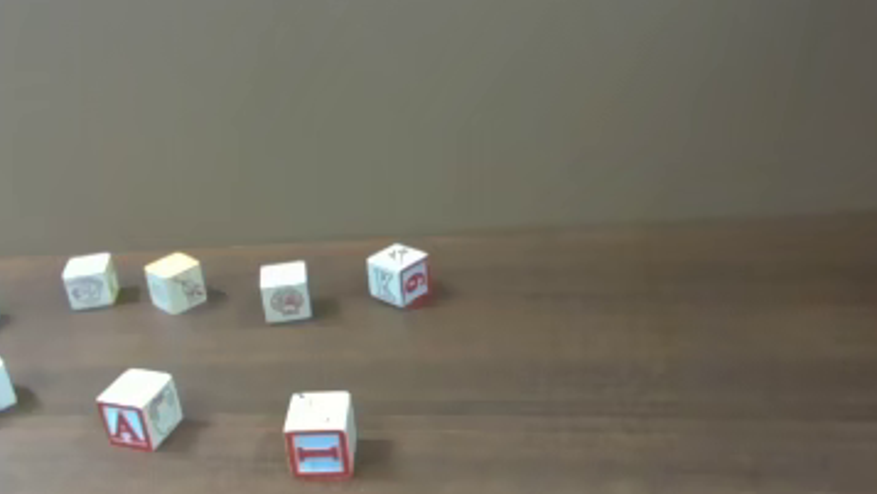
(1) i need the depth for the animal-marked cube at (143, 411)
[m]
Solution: 0.407 metres
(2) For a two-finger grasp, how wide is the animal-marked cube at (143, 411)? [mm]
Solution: 46 millimetres
